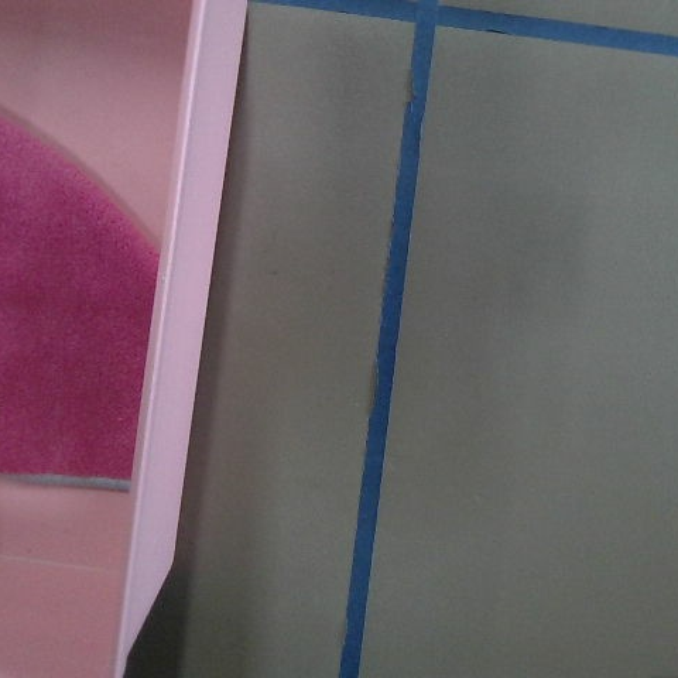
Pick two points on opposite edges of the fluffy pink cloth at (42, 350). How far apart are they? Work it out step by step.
True size: about 16.6 cm
Edge pixels: (42, 143), (42, 473)
Size in pixels = 473 - 143 = 330 px
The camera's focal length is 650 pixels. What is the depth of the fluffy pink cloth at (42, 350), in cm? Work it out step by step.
Depth = focal length * true size / size in pixels = 650 * 16.6 / 330 = 32.7 cm
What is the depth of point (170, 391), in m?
0.267
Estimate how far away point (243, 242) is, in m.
0.333
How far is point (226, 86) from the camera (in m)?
0.300
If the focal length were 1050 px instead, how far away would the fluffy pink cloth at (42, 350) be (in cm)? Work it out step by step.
Depth = focal length * true size / size in pixels = 1050 * 16.6 / 330 = 52.8 cm
